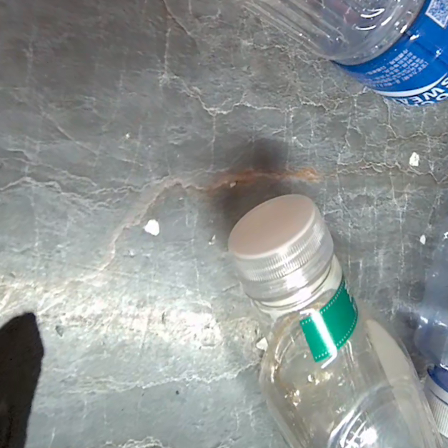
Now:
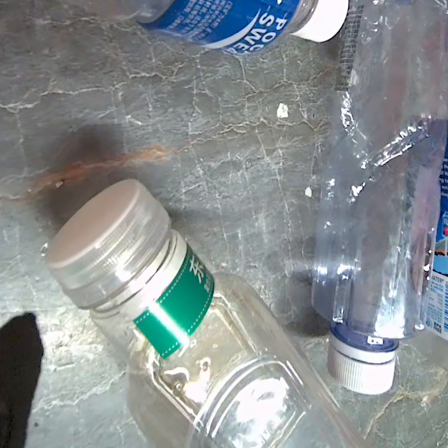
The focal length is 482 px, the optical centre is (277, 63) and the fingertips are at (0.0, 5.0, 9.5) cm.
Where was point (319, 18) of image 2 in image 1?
out of view
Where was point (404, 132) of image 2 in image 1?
out of view
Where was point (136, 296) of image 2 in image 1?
[305, 301]
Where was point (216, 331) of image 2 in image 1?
[359, 348]
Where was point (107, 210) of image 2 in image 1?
[288, 220]
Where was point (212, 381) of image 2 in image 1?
[352, 392]
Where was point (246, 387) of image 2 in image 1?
[375, 405]
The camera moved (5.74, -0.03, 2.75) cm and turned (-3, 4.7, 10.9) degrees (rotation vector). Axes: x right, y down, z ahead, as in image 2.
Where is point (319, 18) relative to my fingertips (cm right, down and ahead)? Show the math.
In image 1: out of view, so can't triangulate
Depth by eye ~ 21.3 cm
Right of the camera = (x - centre x) * depth / focal length = (319 - 277) * 21.3 / 482 = 1.9 cm
Down from the camera = (y - centre y) * depth / focal length = (18 - 63) * 21.3 / 482 = -2.0 cm
From the fingertips = (right, down, depth) - fingertips = (1.9, -2.0, 21.3) - (0.0, 5.0, 9.5) = (1.9, -7.0, 11.8) cm
Between the fingers? no
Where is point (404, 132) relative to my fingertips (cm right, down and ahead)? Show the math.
In image 1: out of view, so can't triangulate
Depth by eye ~ 22.1 cm
Right of the camera ~ 5.8 cm
Down from the camera ~ 3.0 cm
From the fingertips = (right, down, depth) - fingertips = (5.8, 3.0, 22.1) - (0.0, 5.0, 9.5) = (5.8, -2.0, 12.6) cm
Between the fingers? no
